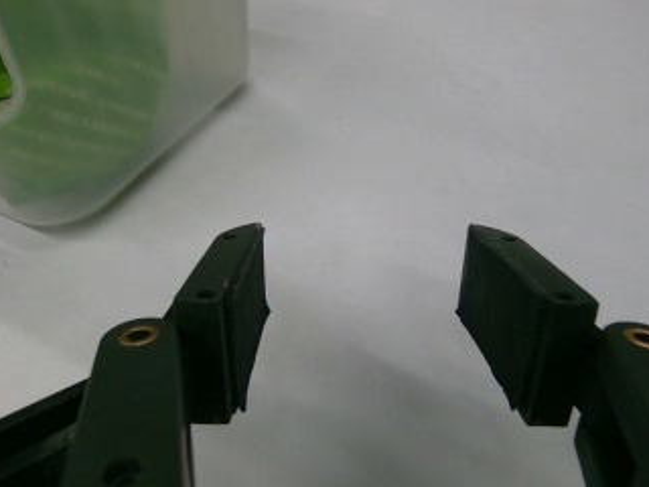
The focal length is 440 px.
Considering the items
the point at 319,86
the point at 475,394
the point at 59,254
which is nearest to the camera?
the point at 475,394

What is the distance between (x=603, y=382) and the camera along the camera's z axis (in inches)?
2.61

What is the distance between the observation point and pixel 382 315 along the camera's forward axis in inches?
5.34

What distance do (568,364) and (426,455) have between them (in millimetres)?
51

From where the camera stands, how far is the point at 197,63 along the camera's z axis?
173mm

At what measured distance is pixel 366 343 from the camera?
0.129 m

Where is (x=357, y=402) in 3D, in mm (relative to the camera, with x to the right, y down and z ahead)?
(9, 43, 118)

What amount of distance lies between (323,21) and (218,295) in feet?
0.821

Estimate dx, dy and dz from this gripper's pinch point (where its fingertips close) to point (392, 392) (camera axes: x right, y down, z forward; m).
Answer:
(0.009, 0.034, 0.007)

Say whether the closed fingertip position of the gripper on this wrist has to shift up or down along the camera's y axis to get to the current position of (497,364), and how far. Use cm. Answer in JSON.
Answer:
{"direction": "down", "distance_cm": 1.7}

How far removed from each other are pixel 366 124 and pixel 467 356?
11.6 cm

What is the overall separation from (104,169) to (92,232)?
24 mm

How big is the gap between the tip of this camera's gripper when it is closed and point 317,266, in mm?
37

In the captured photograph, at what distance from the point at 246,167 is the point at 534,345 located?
5.34 inches

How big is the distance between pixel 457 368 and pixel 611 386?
0.204ft

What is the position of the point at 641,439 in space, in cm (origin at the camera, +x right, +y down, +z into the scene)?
(3.9, 2.4, 5.4)

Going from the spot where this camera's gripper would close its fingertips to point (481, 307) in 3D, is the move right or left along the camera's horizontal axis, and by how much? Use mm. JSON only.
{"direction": "right", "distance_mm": 24}

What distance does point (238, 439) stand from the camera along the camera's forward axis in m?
0.112

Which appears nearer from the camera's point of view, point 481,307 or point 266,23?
point 481,307

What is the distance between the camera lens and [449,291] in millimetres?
141

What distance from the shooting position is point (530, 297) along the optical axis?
7.4 cm

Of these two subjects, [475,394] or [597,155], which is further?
[597,155]

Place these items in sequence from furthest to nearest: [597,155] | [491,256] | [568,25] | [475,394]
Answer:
1. [568,25]
2. [597,155]
3. [475,394]
4. [491,256]

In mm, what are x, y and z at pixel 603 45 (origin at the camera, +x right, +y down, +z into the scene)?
(159, -113, 249)

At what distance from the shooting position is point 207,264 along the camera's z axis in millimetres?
81

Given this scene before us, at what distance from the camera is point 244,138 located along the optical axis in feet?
0.637

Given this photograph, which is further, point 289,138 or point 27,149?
point 289,138
